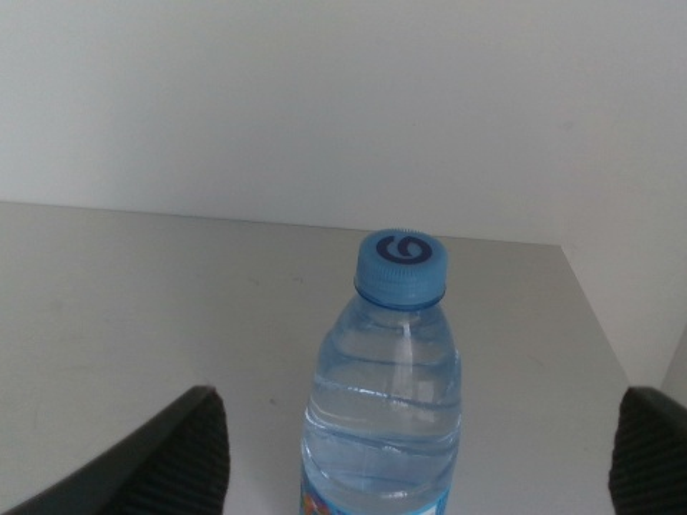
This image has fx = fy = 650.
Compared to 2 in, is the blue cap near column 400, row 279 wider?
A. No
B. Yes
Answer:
A
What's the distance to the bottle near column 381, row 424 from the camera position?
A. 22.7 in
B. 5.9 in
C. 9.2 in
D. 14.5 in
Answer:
C
